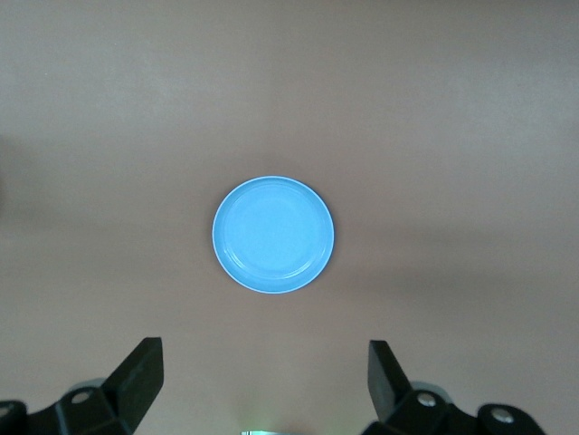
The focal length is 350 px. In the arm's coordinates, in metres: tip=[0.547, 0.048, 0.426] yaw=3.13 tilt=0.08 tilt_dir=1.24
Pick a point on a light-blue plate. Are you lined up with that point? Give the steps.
Light-blue plate: at (272, 224)
Where the gripper would land: (289, 205)
Gap right in the picture ≈ -0.028 m
Gap up in the picture ≈ -0.031 m
Picture right, in the arm's axes = (cos(yaw), sin(yaw)) = (cos(3.13), sin(3.13)) = (-1.000, 0.012)
Picture up, in the arm's axes = (-sin(yaw), cos(yaw)) = (-0.012, -1.000)
Move = gap right × picture right + gap up × picture up = -0.028 × (-1.000, 0.012) + (-0.031) × (-0.012, -1.000) = (0.028, 0.031) m
New position = tip + move = (0.547, 0.048) + (0.028, 0.031) = (0.575, 0.079) m
Length of the move = √(0.028² + 0.031²) = 0.042 m
Lined up (within 0.02 m)? 0.042 ≥ 0.02, so no
